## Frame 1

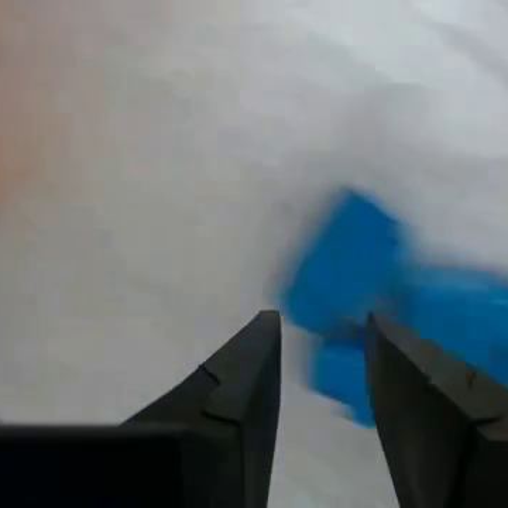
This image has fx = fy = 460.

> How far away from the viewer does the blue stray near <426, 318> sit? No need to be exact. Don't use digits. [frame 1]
eighteen centimetres
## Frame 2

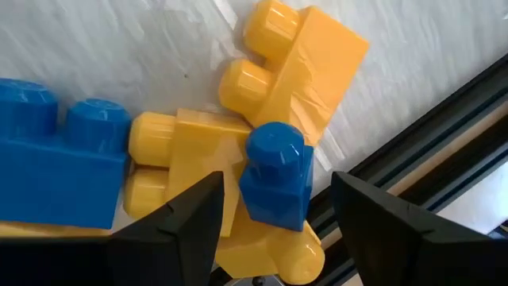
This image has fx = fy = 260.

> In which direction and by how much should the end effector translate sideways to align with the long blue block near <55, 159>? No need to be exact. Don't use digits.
left by ten centimetres
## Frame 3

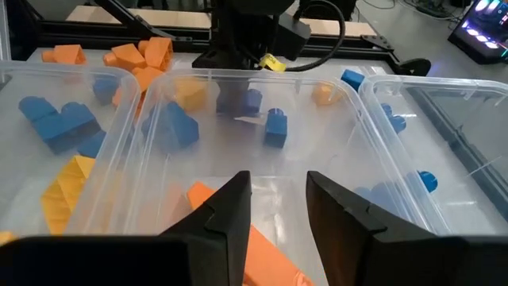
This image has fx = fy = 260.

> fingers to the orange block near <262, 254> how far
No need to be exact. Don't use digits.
seventeen centimetres
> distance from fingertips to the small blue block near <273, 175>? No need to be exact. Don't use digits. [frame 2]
two centimetres
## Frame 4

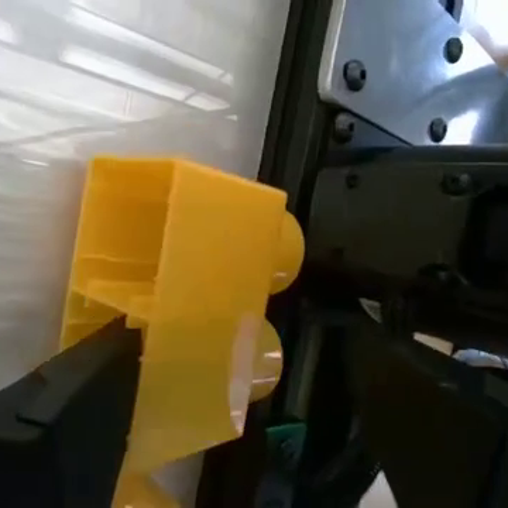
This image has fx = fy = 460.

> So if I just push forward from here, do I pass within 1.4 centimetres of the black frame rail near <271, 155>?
no
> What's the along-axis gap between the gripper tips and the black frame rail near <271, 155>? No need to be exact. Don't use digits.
five centimetres
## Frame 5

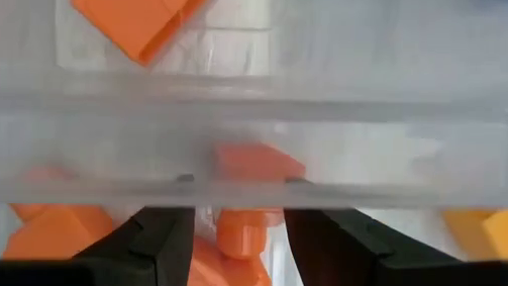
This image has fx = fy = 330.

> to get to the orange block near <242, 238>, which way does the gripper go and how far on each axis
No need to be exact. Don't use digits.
right by one centimetre, down by five centimetres, forward by four centimetres
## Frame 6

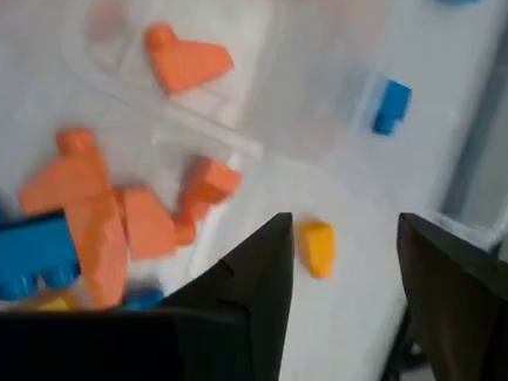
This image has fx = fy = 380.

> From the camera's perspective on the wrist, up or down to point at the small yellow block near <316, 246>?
down
